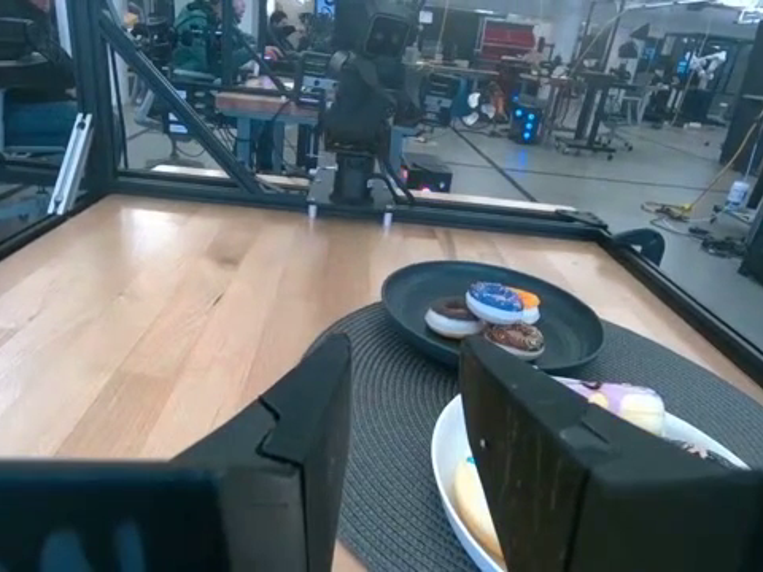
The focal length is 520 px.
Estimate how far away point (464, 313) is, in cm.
43.7
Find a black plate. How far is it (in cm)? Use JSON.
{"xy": [428, 280], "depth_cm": 51.0}
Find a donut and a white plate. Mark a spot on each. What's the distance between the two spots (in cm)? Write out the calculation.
Donut: pixel (450, 318), depth ~ 43.3 cm
White plate: pixel (450, 444), depth ~ 31.1 cm
Difference in the image plane ~ 7.2 cm
Depth difference = 43.3 - 31.1 = 12.2 cm
Distance = sqrt(difference in the image plane**2 + depth difference**2) = sqrt(7.2**2 + 12.2**2) = 14.2 cm
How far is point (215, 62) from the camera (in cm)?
221.6
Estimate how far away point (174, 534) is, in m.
0.036
